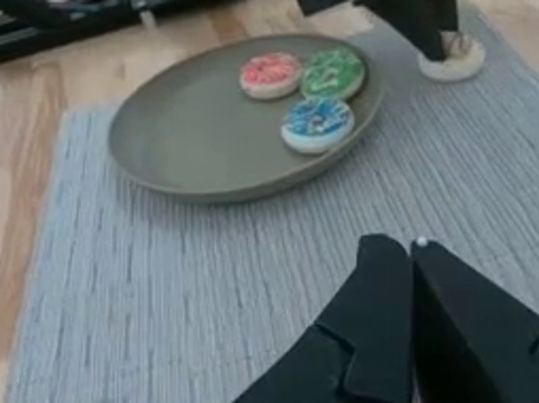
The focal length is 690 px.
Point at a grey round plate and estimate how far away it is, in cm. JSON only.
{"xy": [196, 141], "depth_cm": 49.4}
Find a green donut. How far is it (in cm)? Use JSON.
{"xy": [332, 75], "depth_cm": 50.1}
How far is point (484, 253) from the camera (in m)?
0.368
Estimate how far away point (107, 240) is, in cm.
42.8
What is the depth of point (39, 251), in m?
0.430
